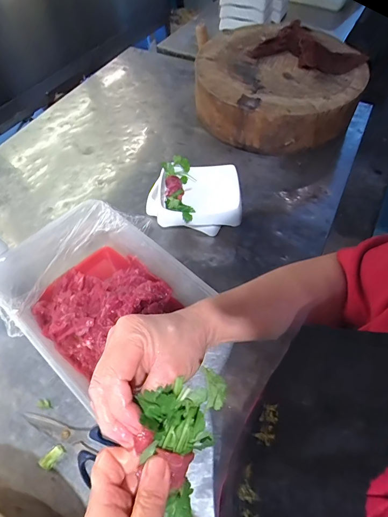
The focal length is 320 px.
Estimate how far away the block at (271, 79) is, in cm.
74.0
